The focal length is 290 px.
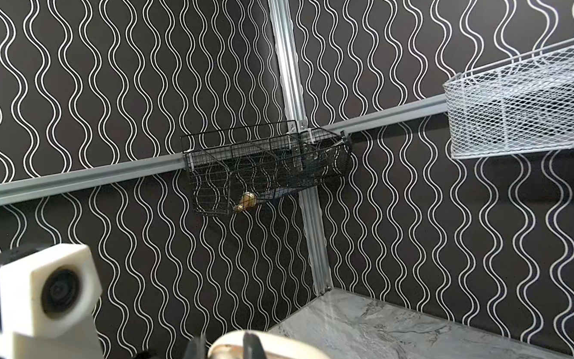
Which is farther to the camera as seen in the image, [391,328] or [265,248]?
[265,248]

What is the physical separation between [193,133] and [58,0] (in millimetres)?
321

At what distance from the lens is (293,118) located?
0.83m

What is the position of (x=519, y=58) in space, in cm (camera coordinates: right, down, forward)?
(34.9, -17.5, 55.0)

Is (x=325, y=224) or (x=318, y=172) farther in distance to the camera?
(x=325, y=224)

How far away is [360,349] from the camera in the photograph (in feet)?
1.87

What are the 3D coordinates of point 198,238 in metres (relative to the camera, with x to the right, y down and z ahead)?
(-0.195, 0.122, 0.605)

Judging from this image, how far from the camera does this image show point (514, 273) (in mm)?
597

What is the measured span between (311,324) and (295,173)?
0.32 m

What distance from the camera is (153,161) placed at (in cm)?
51.8

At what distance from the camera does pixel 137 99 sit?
523mm

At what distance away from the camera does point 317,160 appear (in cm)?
75.0

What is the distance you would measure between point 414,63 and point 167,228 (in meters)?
0.58

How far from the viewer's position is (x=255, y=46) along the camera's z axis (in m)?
0.76

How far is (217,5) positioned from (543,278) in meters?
0.79

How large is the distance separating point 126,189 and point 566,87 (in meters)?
0.66

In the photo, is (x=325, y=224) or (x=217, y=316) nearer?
(x=217, y=316)

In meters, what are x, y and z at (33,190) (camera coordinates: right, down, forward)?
(-0.394, 0.016, 0.377)

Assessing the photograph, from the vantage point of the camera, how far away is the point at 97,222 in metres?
0.46

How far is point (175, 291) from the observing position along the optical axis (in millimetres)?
559

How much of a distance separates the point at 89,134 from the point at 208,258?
341 millimetres

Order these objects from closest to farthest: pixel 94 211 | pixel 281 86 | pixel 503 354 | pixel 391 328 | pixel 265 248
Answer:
pixel 94 211 < pixel 503 354 < pixel 391 328 < pixel 265 248 < pixel 281 86

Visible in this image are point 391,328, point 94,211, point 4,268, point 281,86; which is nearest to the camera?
point 4,268
